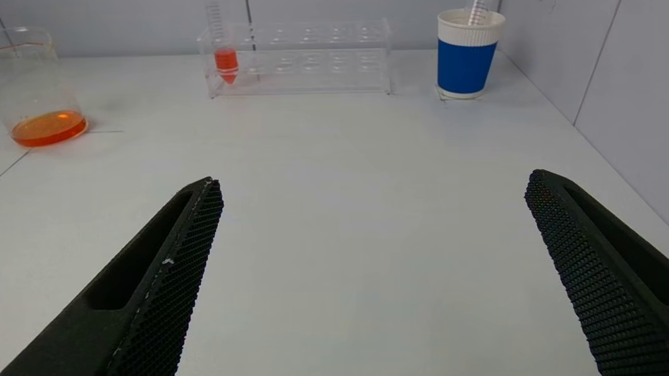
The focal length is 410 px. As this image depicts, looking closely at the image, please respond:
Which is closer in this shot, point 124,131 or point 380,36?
point 124,131

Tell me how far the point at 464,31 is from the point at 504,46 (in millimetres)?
231

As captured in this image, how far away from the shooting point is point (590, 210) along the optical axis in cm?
10.1

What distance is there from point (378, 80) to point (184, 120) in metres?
0.255

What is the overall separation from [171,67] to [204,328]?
499mm

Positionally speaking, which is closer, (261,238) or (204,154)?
(261,238)

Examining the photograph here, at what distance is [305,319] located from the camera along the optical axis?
25.2 centimetres

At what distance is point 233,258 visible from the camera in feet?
0.977

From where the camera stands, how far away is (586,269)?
92mm

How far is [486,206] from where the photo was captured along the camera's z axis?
0.336 m

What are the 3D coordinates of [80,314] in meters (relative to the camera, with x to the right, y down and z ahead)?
(-0.048, 0.024, 0.076)

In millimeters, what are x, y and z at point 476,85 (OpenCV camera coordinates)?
(174, -125, 496)

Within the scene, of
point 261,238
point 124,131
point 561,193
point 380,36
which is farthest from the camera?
point 380,36

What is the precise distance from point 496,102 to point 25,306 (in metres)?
0.502

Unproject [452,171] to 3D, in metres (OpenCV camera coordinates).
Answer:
(0.111, -0.015, 0.381)

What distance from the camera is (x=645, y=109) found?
13.35 inches

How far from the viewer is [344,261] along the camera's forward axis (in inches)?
11.48

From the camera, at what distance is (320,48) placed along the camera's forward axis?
0.678 m

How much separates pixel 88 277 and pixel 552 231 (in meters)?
0.299

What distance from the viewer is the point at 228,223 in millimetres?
330

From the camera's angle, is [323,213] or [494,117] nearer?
[323,213]

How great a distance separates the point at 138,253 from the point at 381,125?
388 mm

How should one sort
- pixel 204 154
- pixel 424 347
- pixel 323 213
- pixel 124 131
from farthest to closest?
pixel 124 131 > pixel 204 154 > pixel 323 213 > pixel 424 347
